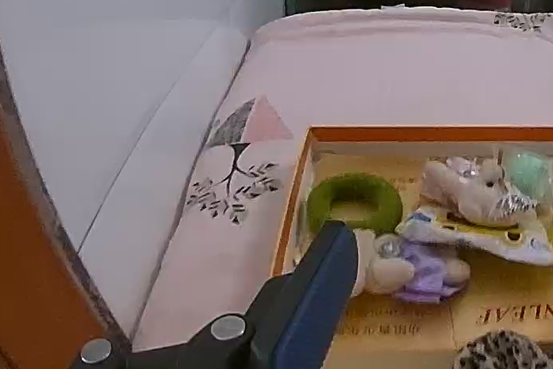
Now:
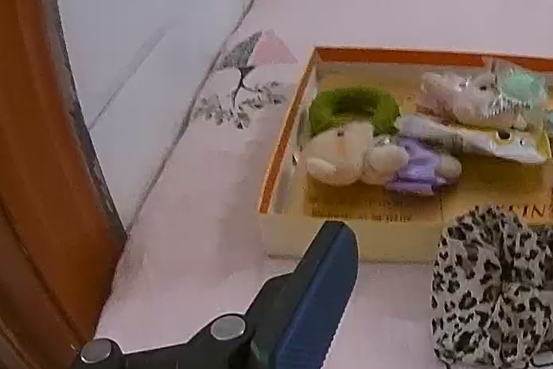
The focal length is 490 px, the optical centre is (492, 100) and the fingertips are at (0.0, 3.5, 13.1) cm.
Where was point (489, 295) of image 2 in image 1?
out of view
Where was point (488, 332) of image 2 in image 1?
out of view
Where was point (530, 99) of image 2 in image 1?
[540, 188]
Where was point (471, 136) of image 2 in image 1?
[479, 239]
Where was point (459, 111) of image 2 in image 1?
[465, 211]
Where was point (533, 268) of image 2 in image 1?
out of view
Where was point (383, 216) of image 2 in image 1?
[391, 327]
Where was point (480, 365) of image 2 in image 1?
out of view
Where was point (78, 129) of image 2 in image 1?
[64, 248]
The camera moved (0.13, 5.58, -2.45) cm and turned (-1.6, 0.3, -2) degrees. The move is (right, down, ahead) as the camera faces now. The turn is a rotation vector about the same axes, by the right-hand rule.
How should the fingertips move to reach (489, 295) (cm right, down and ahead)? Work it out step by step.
Match in image 1: out of view, so can't triangulate
Depth by eye ≈ 23.0 cm
Right of the camera ≈ -0.2 cm
Down from the camera ≈ 9.7 cm
Offset = (right, down, depth) − fingertips = (-0.2, 9.7, 23.0) − (0.0, 3.5, 13.1) = (-0.2, 6.2, 9.9) cm
Would closing now pinch that exact spot? no
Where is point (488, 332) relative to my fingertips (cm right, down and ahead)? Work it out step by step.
Match in image 1: out of view, so can't triangulate
Depth by eye ≈ 21.2 cm
Right of the camera ≈ -0.2 cm
Down from the camera ≈ 10.9 cm
Offset = (right, down, depth) − fingertips = (-0.2, 10.9, 21.2) − (0.0, 3.5, 13.1) = (-0.2, 7.4, 8.1) cm
Would closing now pinch that exact spot? no
